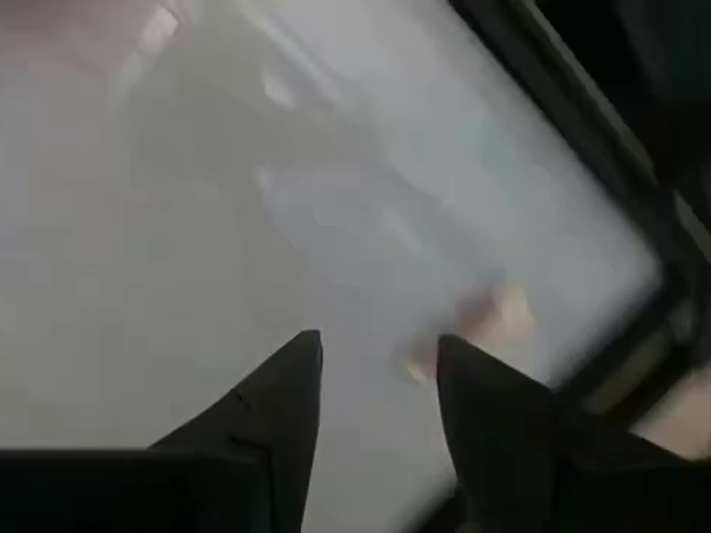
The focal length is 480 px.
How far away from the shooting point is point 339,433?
30.6 cm

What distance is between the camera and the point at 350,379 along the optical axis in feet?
0.965

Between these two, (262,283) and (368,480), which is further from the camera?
(368,480)

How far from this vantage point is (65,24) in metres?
0.196

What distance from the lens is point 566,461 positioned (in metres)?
0.059

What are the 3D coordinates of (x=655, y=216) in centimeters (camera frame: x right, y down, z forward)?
(16.8, -2.8, 27.6)

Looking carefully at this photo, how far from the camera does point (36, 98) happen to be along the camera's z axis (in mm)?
202

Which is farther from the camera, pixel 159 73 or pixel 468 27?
pixel 468 27

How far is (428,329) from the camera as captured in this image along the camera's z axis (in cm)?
29.5

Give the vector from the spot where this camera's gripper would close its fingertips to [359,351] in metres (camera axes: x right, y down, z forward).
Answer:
(-0.004, 0.032, 0.179)

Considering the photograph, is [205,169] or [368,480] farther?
[368,480]

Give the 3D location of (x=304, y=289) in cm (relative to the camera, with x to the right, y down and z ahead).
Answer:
(-2.8, 1.3, 26.6)

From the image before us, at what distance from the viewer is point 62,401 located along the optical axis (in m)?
0.254

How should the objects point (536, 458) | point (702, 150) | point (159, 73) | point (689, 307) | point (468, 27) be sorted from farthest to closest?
1. point (689, 307)
2. point (702, 150)
3. point (468, 27)
4. point (159, 73)
5. point (536, 458)

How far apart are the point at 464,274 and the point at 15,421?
0.861 feet

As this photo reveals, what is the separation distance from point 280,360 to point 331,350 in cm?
19.9

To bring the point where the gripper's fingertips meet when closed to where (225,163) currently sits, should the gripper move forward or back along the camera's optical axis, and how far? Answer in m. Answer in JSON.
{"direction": "forward", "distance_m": 0.123}

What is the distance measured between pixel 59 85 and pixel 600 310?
0.327 m

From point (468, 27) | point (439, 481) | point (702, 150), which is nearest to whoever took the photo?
point (468, 27)

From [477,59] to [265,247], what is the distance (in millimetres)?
144

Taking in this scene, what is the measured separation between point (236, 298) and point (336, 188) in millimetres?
80

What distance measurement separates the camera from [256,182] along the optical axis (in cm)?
24.0

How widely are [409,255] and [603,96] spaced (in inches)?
5.02

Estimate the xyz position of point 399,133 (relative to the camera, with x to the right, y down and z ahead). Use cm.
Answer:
(2.2, -6.8, 24.9)

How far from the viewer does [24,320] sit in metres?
0.234

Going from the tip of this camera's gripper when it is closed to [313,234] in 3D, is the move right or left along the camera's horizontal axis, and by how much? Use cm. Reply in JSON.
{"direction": "left", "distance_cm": 2.9}

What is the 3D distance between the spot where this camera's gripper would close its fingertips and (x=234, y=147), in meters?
0.158
